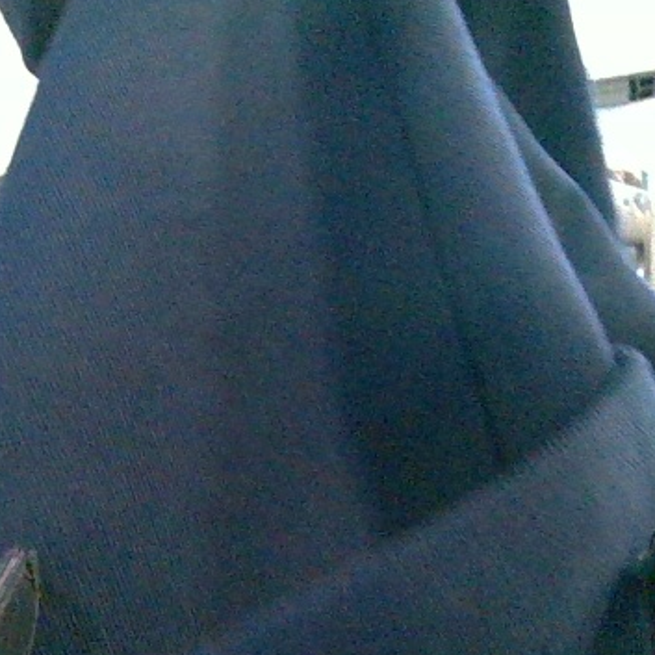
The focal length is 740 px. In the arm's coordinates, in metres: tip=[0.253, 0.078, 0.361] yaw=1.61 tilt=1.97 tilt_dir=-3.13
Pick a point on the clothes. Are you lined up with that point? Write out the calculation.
Clothes: pixel (295, 346)
Where the gripper would land if lowered vertically: (317, 578)
Error right in the picture ≈ 0.000 m
Error up in the picture ≈ 0.019 m
Picture right, in the arm's axes = (cos(yaw), sin(yaw)) = (cos(1.61), sin(1.61)) = (-0.039, 0.999)
Picture up, in the arm's axes = (-sin(yaw), cos(yaw)) = (-0.999, -0.039)
Move = error right × picture right + error up × picture up = 0.000 × (-0.039, 0.999) + 0.019 × (-0.999, -0.039) = (-0.019, -0.001) m
Target = tip + move = (0.253, 0.078) + (-0.019, -0.001) = (0.234, 0.077) m
Length of the move = √((-0.019)² + (-0.001)²) = 0.019 m
Lined up (within 0.02 m)? 0.019 < 0.02, so yes
